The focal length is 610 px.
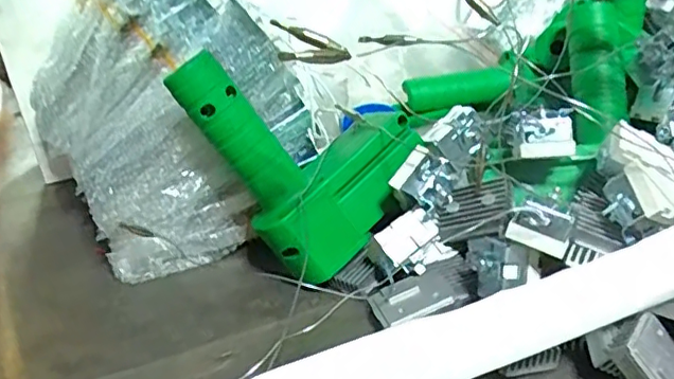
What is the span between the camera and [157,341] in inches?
14.03

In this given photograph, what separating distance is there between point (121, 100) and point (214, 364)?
216 mm

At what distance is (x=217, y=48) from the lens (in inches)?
15.72

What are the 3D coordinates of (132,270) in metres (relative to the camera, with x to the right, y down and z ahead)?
(-0.138, 0.055, 0.413)

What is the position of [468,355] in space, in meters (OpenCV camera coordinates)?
(0.059, 0.074, 0.273)

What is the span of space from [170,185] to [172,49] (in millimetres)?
113

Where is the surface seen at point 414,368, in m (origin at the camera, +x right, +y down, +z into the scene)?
(0.034, 0.079, 0.271)

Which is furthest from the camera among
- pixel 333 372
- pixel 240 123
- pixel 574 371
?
pixel 240 123

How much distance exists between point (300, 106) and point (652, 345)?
25.8 cm

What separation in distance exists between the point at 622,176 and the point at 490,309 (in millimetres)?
108

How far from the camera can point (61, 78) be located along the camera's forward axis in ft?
1.412

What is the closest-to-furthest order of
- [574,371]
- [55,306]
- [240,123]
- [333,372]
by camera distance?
[333,372] < [574,371] < [240,123] < [55,306]

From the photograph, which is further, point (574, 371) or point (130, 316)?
point (130, 316)

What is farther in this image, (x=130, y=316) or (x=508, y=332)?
(x=130, y=316)

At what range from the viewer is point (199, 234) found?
16.69 inches

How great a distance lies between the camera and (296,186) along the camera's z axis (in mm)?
370

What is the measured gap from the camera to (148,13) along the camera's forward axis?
0.448 m

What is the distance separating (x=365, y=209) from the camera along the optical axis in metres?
0.387

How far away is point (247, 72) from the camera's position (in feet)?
1.277

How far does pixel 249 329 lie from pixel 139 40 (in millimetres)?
231

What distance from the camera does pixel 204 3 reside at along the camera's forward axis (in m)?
0.479

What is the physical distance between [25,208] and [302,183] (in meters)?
0.286

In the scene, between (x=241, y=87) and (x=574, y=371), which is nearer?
(x=574, y=371)
